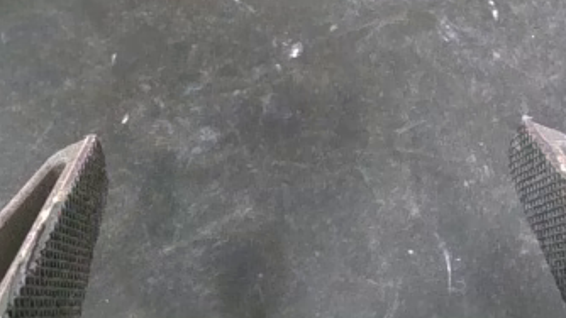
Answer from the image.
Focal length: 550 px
how far is pixel [405, 21] from pixel [378, 4] in real life
Report lengths in inches.
Measured in 3D, the distance from pixel [378, 4] to pixel [405, 21] is 0.6 in.
In this photo, does pixel [395, 120] lie less than 4 in from the point the shot was taken from? True or false?
false
Is pixel [378, 4] less than 5.4 in from the camera? True or false?
false
From where this photo was taken, how far away is pixel [405, 21] in inches?
The estimated depth of pixel [405, 21] from the camera is 10.3 in.
Not the pixel distance, the real one: how far is pixel [256, 195] from pixel [397, 71] in inches?
Measured point to point, pixel [256, 195] and pixel [397, 71] are 3.5 in apart.
What distance is pixel [397, 71] from the camera at in inches?
From the lens, pixel [397, 71] is about 10.0 in away.
What depth would a depth sensor at the camera report for pixel [500, 197] in inches?
Relative to the camera, pixel [500, 197] sits at a depth of 9.9 in.
does pixel [256, 195] sit further than 6 in away from the lens
True or false?
true
